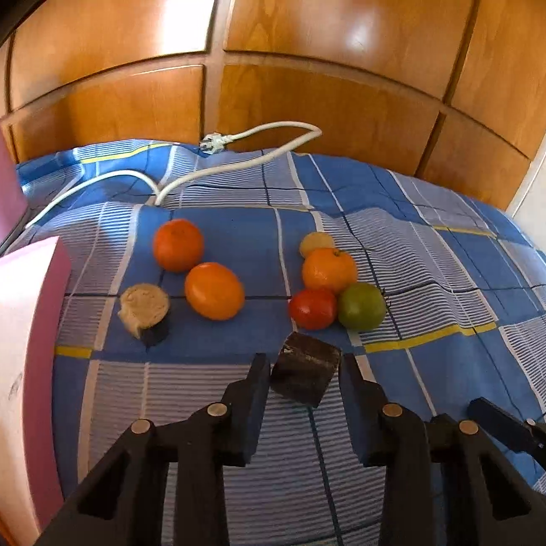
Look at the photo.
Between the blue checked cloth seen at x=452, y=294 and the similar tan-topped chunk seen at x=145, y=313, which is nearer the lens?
the similar tan-topped chunk

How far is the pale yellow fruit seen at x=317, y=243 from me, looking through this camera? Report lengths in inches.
roughly 8.0 inches

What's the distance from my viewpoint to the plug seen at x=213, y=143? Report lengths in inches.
roughly 12.2 inches

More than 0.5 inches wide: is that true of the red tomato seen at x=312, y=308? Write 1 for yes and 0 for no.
1

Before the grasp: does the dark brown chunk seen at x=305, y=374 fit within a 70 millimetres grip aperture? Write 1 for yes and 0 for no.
1

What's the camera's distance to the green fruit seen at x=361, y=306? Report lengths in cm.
roughly 16.4 centimetres

